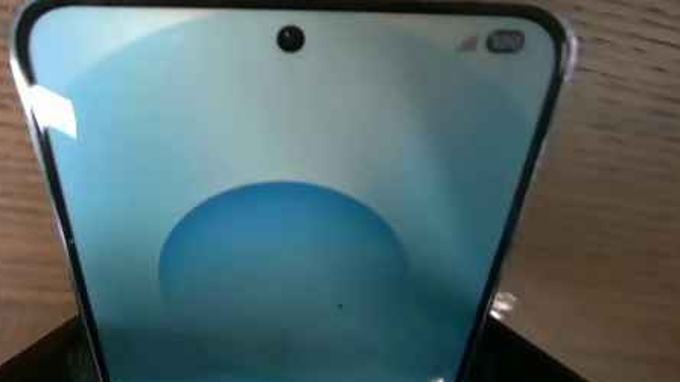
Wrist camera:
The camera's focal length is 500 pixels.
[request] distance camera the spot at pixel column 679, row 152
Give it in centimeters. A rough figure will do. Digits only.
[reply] 10
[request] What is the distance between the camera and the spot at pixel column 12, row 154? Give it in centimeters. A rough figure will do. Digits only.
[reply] 8
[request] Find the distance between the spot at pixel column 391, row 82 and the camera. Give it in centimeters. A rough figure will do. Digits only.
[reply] 7
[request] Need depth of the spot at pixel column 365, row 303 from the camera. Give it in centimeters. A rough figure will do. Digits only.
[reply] 8
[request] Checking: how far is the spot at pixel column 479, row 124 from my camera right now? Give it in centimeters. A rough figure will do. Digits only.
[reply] 7
